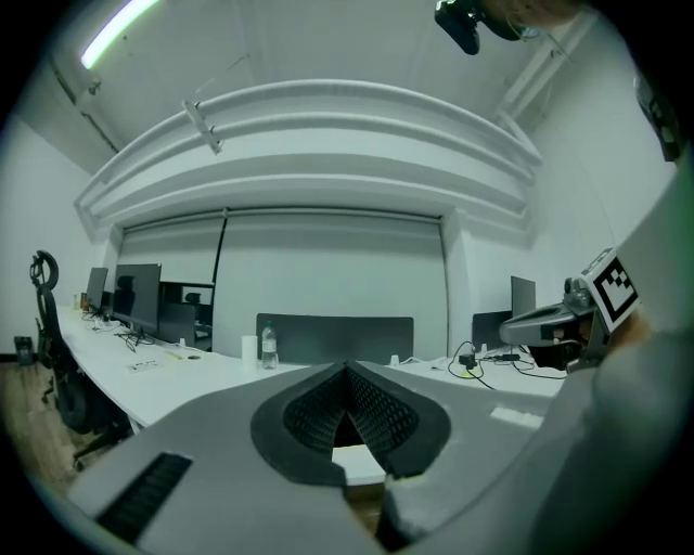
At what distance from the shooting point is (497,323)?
856 millimetres

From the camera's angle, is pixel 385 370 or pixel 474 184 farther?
pixel 474 184

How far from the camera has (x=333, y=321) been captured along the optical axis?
0.785m

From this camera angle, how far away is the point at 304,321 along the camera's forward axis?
0.775 m

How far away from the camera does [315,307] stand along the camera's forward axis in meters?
1.055

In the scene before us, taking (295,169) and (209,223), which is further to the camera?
(209,223)

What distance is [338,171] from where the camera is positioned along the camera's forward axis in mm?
1052

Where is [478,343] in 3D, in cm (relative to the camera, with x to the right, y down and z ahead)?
(83.2, 40.4, 83.1)

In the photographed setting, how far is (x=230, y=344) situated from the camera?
970mm

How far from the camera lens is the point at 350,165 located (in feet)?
3.289

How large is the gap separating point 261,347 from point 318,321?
1.024 feet

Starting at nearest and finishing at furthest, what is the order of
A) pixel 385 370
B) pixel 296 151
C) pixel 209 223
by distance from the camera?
1. pixel 385 370
2. pixel 296 151
3. pixel 209 223

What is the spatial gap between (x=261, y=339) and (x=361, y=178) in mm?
1197

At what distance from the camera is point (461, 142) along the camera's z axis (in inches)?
28.31

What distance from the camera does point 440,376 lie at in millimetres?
590

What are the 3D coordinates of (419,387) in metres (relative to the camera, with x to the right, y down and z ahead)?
(0.036, 0.054, 0.068)

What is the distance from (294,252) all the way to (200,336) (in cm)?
99.7

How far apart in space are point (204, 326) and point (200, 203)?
0.987m

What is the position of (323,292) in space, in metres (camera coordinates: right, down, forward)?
(-0.151, 0.087, 1.076)

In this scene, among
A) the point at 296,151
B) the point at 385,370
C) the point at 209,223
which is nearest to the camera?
the point at 385,370

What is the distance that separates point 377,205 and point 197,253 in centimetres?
149.5

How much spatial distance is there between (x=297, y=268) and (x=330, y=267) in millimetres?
223
